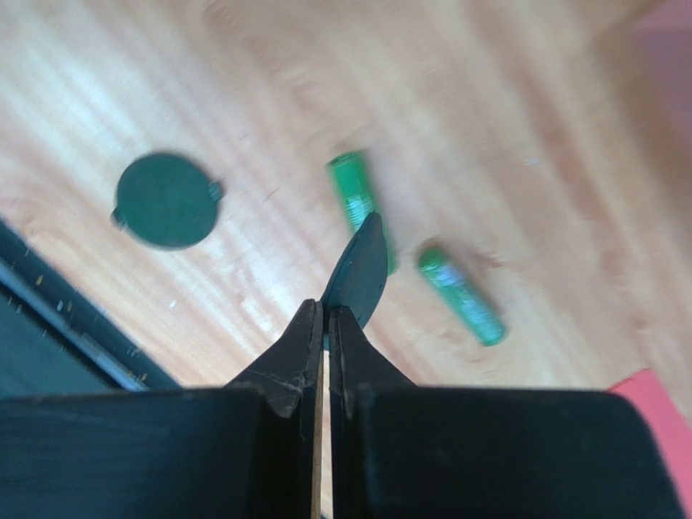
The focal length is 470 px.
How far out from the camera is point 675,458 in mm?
339

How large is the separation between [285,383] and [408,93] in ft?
0.613

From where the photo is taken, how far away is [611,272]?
27.6 centimetres

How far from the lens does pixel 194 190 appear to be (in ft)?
0.806

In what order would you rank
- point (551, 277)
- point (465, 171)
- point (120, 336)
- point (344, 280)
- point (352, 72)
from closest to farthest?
point (344, 280) → point (352, 72) → point (465, 171) → point (551, 277) → point (120, 336)

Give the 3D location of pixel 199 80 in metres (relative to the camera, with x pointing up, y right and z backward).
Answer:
(0.088, -0.072, -0.224)

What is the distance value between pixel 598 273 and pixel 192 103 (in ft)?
0.805

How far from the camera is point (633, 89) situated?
234mm

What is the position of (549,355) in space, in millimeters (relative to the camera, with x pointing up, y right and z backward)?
(-61, 130, -299)

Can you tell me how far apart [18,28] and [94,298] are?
14.5cm

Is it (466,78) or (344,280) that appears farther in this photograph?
(466,78)

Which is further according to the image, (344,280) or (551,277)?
(551,277)

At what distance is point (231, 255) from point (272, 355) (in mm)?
176

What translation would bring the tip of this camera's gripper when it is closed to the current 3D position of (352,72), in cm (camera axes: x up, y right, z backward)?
(10.8, 0.8, -7.6)

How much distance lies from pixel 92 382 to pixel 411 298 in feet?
0.692

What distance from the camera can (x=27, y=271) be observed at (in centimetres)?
27.6

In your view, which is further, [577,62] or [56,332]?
[56,332]

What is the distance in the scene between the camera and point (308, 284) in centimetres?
27.2

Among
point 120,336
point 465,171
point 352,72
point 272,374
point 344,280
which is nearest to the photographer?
point 272,374

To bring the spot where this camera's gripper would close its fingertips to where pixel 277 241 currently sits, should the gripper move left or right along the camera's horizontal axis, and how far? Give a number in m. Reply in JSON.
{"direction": "left", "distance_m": 0.033}

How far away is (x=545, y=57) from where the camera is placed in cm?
22.6

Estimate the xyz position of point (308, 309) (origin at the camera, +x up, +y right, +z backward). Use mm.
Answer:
(-14, -11, -131)

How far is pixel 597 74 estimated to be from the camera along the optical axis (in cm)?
23.1

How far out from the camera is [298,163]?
0.243 m

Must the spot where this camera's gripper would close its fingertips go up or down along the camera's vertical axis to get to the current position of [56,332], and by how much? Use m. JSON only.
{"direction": "down", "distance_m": 0.030}

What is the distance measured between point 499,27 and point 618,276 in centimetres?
16.0

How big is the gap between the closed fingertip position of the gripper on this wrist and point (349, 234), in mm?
115
